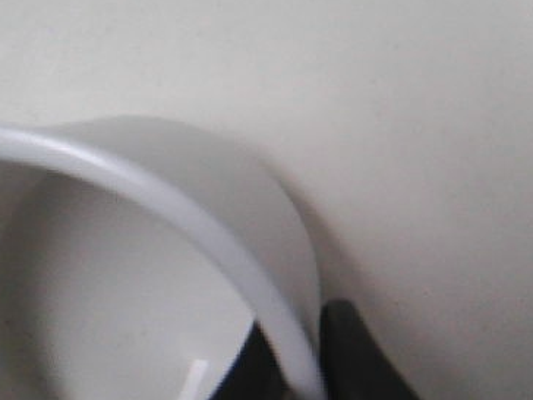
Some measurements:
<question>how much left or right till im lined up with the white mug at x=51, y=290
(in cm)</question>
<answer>6.2 left</answer>
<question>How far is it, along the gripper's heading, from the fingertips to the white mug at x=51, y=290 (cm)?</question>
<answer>5.3</answer>
